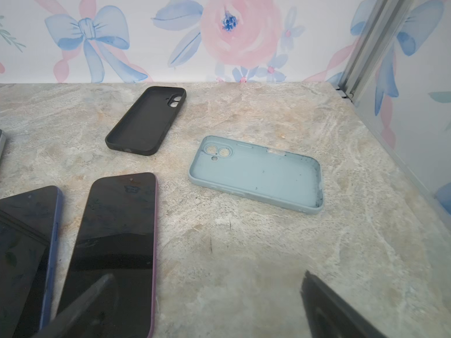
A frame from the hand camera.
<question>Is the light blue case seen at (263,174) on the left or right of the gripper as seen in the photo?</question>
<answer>The light blue case seen at (263,174) is positioned to the gripper's right.</answer>
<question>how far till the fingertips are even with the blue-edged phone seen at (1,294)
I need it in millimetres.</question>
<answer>The forward distance from the fingertips along the gripper's axis to the blue-edged phone seen at (1,294) is 36 mm.</answer>
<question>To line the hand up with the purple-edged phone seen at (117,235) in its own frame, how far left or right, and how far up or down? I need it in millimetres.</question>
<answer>In the tool frame, pointing the fingers straight at the purple-edged phone seen at (117,235) calls for a shift of 83 mm to the left and 39 mm down.</answer>
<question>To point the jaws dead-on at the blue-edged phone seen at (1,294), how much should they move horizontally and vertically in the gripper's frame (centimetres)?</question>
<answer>To line the gripper up with the blue-edged phone seen at (1,294) in its own frame, it should move 16.1 cm to the left and 5.9 cm down.</answer>
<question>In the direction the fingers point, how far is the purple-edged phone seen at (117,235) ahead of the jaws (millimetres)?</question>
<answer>The purple-edged phone seen at (117,235) lies ahead of the gripper tips, along the gripper axis, by 75 mm.</answer>
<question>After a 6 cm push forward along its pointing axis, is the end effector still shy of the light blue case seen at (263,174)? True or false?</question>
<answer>True</answer>
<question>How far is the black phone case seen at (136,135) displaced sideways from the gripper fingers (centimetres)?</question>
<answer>To line the gripper up with the black phone case seen at (136,135), it needs to move 9.8 cm to the left.</answer>
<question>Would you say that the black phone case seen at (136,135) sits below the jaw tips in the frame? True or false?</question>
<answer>False.</answer>
